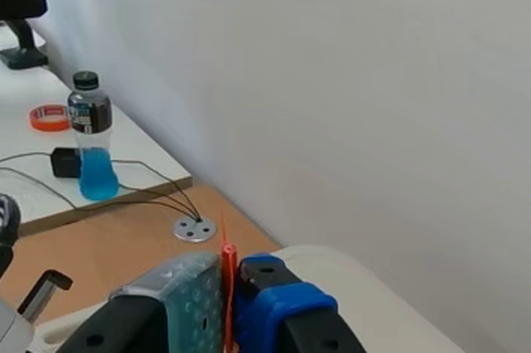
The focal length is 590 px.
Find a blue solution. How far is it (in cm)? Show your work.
Position in the image: (96, 175)
Endpoints: (99, 148), (99, 199)
Span in the image = 199 − 148 = 51 px
Actual span ≈ 9.2 cm
Depth = focal length × actual span / span in the image = 590 × 9.2 / 51 = 106.4 cm
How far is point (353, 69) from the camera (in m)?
0.740
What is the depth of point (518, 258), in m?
0.633
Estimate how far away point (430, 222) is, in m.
0.721
